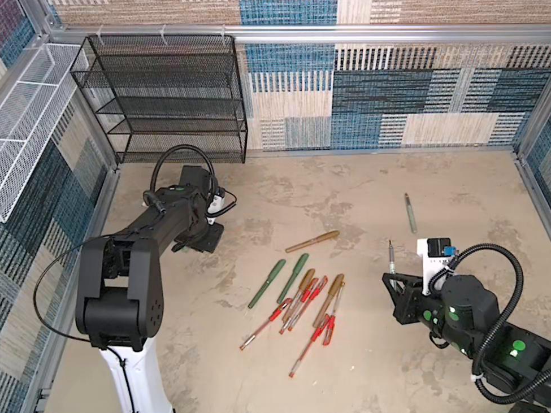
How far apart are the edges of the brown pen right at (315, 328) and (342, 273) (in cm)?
13.5
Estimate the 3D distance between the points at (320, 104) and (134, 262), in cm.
73.0
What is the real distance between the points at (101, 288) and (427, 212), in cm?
79.2
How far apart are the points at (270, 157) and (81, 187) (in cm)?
50.3
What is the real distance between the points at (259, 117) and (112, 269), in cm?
69.3
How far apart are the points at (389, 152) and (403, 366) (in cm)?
61.9
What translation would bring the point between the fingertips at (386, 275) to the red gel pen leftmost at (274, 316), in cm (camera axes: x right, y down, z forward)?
-21.4, 11.3, 13.9
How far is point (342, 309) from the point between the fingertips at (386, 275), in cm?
19.4
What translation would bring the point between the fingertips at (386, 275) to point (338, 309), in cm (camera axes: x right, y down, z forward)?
-7.4, 10.1, 14.9
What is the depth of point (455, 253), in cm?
66.9
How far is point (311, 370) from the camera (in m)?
0.85
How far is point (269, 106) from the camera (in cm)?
114.4
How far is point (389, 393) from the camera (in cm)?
82.3
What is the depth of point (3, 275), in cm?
81.6
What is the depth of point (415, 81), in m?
1.10
